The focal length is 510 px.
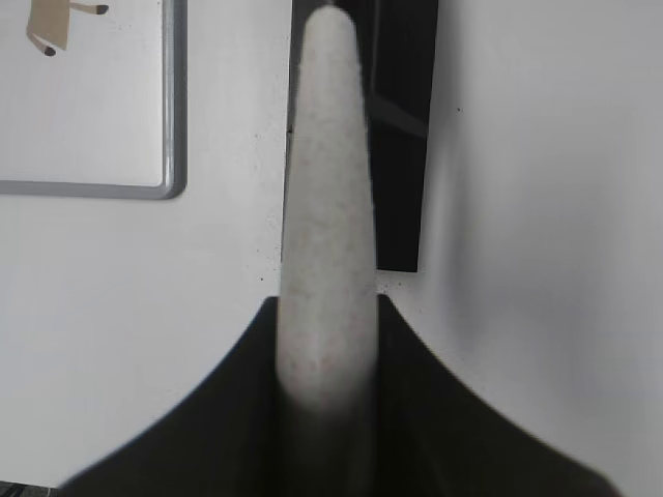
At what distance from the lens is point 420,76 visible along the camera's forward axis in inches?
10.78

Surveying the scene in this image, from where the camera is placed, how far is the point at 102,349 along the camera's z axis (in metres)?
0.314

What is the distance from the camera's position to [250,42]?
28.4 centimetres

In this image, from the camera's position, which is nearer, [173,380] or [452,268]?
[452,268]

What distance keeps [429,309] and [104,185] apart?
200mm

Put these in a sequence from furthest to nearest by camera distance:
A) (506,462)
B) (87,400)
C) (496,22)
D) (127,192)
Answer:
(87,400) → (127,192) → (496,22) → (506,462)

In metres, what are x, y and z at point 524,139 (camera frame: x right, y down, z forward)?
(0.103, -0.049, 0.277)

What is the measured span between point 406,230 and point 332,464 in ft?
0.692

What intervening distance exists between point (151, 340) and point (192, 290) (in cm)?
4.1

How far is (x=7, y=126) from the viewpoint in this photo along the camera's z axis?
297 millimetres

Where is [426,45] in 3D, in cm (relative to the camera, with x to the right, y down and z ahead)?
(4.9, -9.8, 27.2)

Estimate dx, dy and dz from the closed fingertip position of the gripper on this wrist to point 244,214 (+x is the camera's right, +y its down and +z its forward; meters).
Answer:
(-0.051, -0.034, 0.175)

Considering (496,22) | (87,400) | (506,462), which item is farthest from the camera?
(87,400)

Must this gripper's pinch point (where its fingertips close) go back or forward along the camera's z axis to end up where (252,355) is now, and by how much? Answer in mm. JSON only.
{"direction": "back", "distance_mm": 31}

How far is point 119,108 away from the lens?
289 millimetres

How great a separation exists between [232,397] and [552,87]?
0.256m

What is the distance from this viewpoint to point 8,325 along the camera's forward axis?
31.8cm

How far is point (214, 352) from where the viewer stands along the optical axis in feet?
1.012

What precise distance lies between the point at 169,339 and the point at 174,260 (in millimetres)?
49

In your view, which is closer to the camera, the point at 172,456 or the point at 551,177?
the point at 172,456

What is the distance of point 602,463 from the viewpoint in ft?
0.970

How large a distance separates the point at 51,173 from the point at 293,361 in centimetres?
27.2

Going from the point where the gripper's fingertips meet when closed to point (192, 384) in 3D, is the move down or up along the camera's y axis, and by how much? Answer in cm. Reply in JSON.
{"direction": "down", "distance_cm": 6.9}

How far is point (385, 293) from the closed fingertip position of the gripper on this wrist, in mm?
177

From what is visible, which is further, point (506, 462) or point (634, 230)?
point (634, 230)

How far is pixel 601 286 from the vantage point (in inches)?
11.13

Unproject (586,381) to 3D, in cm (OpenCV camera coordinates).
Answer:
(14.3, 8.6, 29.0)
